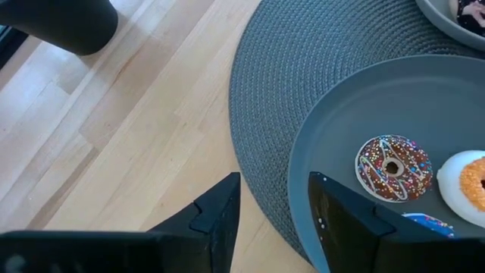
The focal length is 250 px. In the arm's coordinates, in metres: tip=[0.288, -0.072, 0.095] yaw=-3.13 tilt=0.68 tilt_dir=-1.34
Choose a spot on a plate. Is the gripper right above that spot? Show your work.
Plate: pixel (413, 98)
Spot straight below the gripper: (278, 199)
Offset right in the picture ≈ 0.110 m
Offset up in the picture ≈ 0.075 m
Picture right, in the arm's axes = (cos(yaw), sin(yaw)) = (cos(-3.13), sin(-3.13)) = (-1.000, -0.012)
Picture up, in the arm's axes = (-sin(yaw), cos(yaw)) = (0.012, -1.000)
Move = offset right × picture right + offset up × picture up = 0.110 × (-1.000, -0.012) + 0.075 × (0.012, -1.000) = (-0.109, -0.076) m
Target = tip + move = (0.288, -0.072) + (-0.109, -0.076) = (0.179, -0.148) m
Distance to move = √((-0.109)² + (-0.076)²) = 0.133 m
Lined up (within 0.02 m)? 0.133 ≥ 0.02, so no
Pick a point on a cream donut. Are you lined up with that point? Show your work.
Cream donut: pixel (460, 175)
Spot straight below the gripper: (278, 199)
Offset right in the picture ≈ 0.118 m
Offset up in the picture ≈ 0.010 m
Picture right, in the arm's axes = (cos(yaw), sin(yaw)) = (cos(-3.13), sin(-3.13)) = (-1.000, -0.012)
Picture up, in the arm's axes = (-sin(yaw), cos(yaw)) = (0.012, -1.000)
Move = offset right × picture right + offset up × picture up = 0.118 × (-1.000, -0.012) + 0.010 × (0.012, -1.000) = (-0.118, -0.011) m
Target = tip + move = (0.288, -0.072) + (-0.118, -0.011) = (0.170, -0.083) m
Distance to move = √((-0.118)² + (-0.011)²) = 0.119 m
Lined up (within 0.02 m)? 0.119 ≥ 0.02, so no
